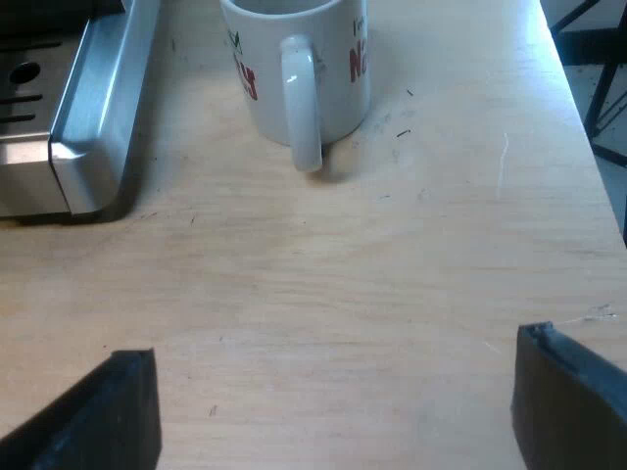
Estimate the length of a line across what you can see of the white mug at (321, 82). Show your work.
Real size ≈ 7.7 cm
Opposite edges: (243, 86), (369, 81)
Apparent size = √((369 − 243)² + (86 − 81)²) = 126 px
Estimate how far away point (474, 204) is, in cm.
34.1
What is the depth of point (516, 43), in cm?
41.5
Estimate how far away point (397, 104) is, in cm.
39.3
